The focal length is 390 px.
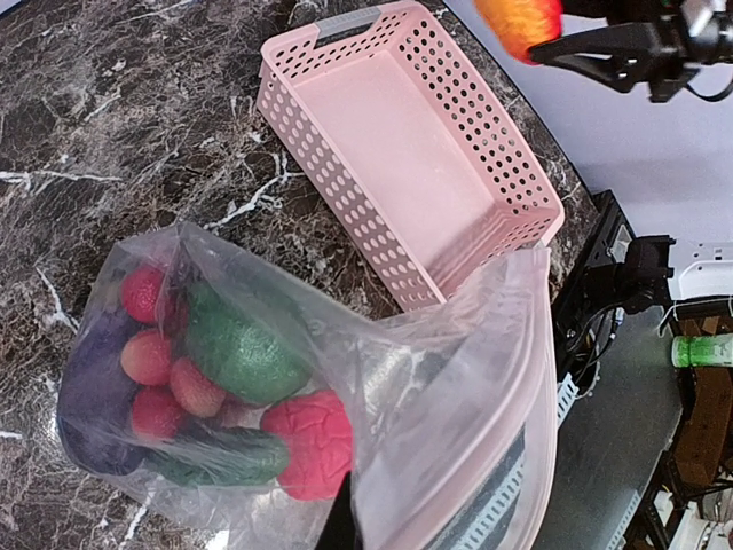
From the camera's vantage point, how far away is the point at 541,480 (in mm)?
142

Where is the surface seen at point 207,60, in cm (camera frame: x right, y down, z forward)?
(-15.1, -21.9, 33.8)

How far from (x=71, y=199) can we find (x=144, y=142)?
8.4cm

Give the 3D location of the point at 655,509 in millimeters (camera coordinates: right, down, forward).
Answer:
(637, 495, 564)

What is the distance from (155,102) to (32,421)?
12.01 inches

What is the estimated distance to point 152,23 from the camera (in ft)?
1.04

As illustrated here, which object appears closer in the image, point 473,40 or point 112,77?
point 112,77

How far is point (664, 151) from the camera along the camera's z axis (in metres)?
0.47

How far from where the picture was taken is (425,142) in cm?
42.3

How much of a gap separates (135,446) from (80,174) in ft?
0.76

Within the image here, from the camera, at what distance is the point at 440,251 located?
41.0cm

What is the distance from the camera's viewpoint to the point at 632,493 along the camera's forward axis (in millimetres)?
528

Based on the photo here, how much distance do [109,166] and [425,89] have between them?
0.35 meters

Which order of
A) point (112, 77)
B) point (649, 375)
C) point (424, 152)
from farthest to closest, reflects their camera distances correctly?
point (649, 375) > point (424, 152) > point (112, 77)

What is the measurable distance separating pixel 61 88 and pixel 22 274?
180 mm

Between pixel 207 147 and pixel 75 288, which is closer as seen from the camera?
pixel 75 288

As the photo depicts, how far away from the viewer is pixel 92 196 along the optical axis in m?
0.28

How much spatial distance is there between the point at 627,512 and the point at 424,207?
0.68 metres

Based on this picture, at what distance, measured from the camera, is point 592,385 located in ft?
1.62

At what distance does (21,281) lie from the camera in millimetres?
246

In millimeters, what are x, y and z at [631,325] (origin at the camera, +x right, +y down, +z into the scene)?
(474, 84, 561)

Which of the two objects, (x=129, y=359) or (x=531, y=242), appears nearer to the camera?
(x=129, y=359)

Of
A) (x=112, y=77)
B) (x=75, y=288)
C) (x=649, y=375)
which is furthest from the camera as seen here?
(x=649, y=375)
